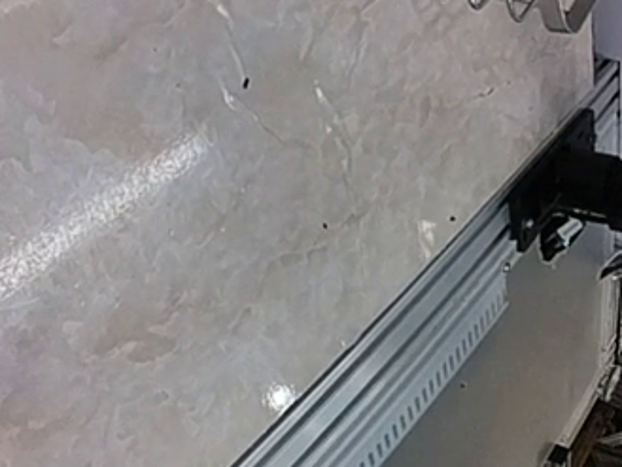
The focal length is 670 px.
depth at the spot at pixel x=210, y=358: 36.0 cm.
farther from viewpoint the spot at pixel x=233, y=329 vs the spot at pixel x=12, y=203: The spot at pixel x=233, y=329.
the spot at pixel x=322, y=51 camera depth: 36.8 cm.
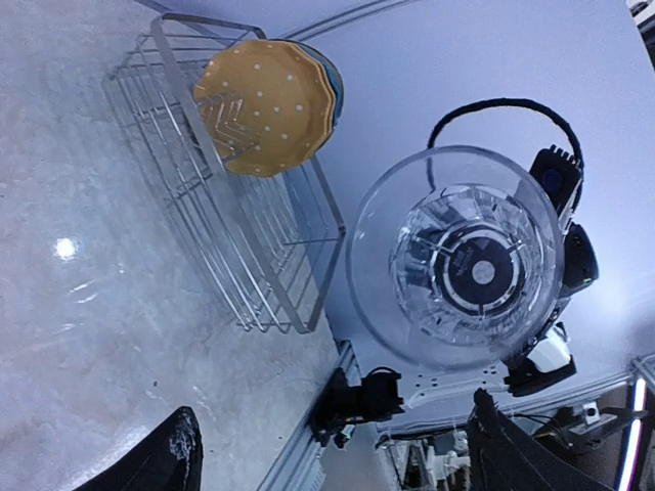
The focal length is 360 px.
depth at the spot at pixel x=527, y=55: 62.7 cm.
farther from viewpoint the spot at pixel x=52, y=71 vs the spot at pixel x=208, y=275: The spot at pixel x=208, y=275.
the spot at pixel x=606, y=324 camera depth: 67.7 cm.
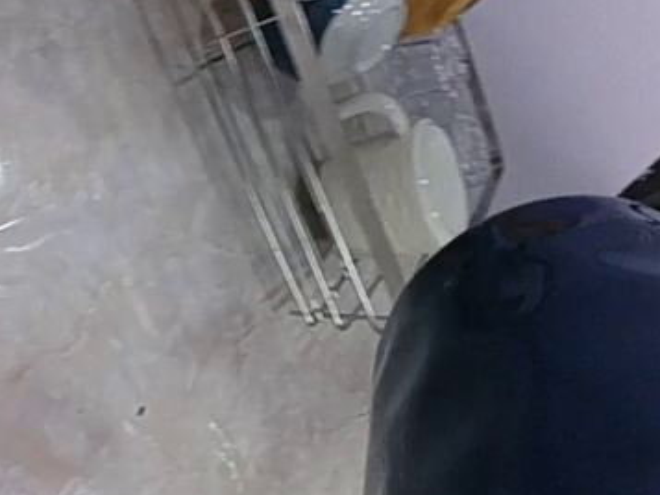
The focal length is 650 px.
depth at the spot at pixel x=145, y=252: 36.3 cm.
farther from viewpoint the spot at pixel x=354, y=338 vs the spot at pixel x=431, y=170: The spot at pixel x=354, y=338.
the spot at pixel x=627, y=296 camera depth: 7.9 cm.
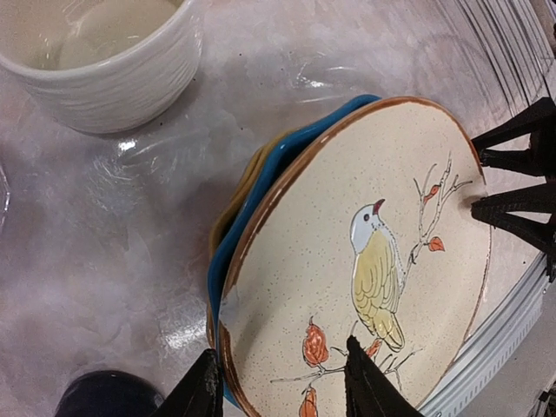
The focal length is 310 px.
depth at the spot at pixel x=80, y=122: 12.1 cm.
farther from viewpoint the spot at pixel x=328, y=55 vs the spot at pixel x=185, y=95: The spot at pixel x=328, y=55.
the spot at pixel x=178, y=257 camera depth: 17.1 cm.
